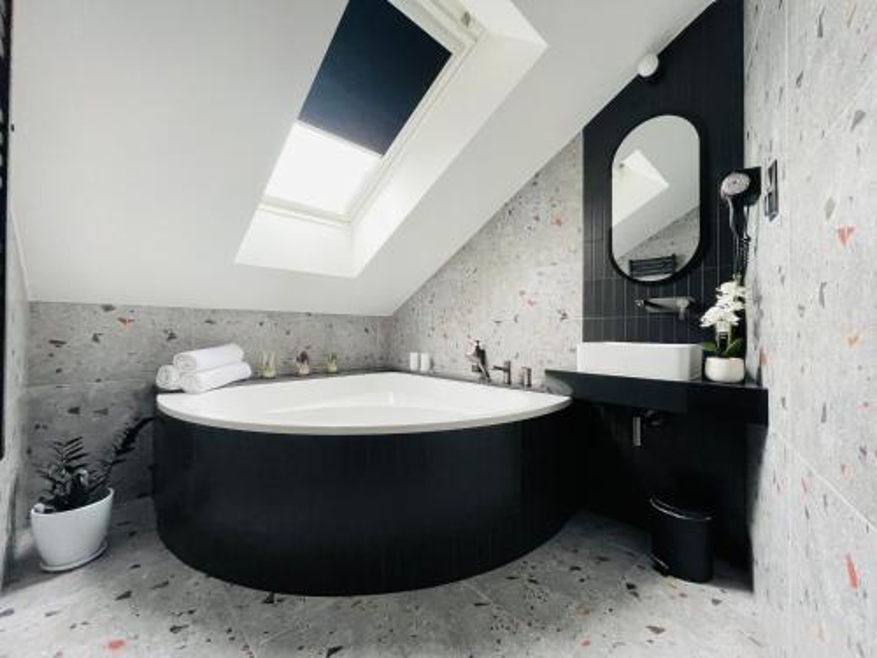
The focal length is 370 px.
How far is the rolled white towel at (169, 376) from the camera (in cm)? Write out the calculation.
Opposite edges: (169, 364), (169, 391)
Actual span ~ 16.5 cm
Span in the image = 391 - 364 = 27 px
Depth = focal length * actual span / span in the image = 370 * 16.5 / 27 = 226.1 cm
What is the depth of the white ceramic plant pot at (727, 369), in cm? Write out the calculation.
Opposite edges: (704, 369), (745, 371)
Actual span ~ 16.7 cm
Span in the image = sqrt((745 - 704)**2 + (371 - 369)**2) = 41 px
Depth = focal length * actual span / span in the image = 370 * 16.7 / 41 = 150.7 cm
